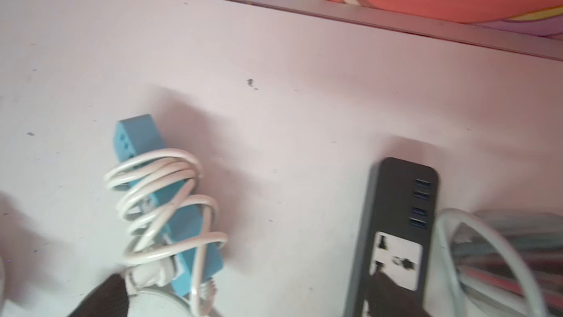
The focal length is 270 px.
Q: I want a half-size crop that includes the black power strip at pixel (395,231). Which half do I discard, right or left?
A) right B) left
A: B) left
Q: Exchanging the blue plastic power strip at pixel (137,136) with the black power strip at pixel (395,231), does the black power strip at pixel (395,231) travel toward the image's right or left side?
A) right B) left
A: B) left
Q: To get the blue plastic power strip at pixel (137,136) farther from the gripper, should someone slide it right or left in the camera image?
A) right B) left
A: B) left
